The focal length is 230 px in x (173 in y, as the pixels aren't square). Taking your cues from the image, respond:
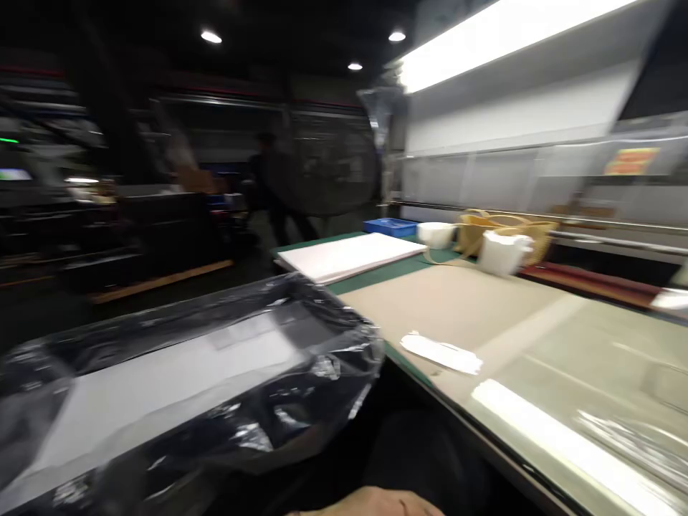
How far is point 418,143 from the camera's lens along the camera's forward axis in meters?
0.98

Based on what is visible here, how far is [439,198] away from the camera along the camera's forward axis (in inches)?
37.82

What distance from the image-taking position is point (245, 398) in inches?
10.97

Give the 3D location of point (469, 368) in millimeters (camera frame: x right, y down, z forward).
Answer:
(197, 230, 354)

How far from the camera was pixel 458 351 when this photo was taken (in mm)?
377

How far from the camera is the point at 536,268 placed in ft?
2.21

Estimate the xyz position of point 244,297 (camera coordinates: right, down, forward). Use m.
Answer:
(-0.253, 0.135, 0.584)

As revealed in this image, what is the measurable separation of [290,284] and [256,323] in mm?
161

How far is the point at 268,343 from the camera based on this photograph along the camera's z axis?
0.55 m

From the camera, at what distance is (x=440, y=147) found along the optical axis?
90.4cm

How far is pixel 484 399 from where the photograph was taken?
3.267 ft

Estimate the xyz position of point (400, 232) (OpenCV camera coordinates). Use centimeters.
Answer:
(27.4, -16.2, 108.4)

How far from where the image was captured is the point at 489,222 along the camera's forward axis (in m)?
0.80

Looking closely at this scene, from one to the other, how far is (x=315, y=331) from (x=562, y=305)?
60.6cm
